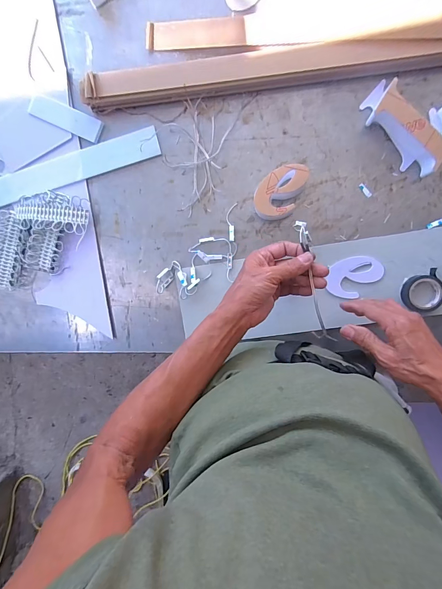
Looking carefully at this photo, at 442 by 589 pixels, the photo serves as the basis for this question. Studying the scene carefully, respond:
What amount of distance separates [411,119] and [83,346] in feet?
2.127

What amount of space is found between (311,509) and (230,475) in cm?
7.6

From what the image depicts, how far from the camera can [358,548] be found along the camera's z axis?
212mm

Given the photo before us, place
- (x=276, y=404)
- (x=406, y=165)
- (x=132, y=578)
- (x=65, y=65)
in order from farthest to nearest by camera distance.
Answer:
(x=65, y=65), (x=406, y=165), (x=276, y=404), (x=132, y=578)

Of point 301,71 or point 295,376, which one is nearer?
point 295,376

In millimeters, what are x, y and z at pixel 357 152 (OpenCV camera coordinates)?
(218, -228, 508)

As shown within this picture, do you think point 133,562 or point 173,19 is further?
point 173,19

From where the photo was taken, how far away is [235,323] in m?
0.402

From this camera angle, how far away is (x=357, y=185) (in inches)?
20.18

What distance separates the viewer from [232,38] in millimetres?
504

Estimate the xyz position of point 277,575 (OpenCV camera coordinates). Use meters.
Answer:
(0.033, 0.165, 0.186)

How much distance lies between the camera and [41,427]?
149.2 cm

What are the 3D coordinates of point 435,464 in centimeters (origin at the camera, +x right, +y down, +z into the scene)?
(31.6, 25.0, 46.9)

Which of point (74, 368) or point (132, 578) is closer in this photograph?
point (132, 578)

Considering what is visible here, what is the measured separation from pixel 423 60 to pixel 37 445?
1.878 m

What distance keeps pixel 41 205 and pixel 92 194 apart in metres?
0.088

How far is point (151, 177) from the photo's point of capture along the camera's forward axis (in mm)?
556

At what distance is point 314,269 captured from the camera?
0.414m

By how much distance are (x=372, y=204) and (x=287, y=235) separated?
5.63 inches

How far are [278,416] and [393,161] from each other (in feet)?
1.445

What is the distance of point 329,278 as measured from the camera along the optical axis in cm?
52.8

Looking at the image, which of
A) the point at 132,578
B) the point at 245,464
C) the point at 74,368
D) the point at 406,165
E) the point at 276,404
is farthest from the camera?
the point at 74,368

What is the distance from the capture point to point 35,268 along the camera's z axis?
594 millimetres
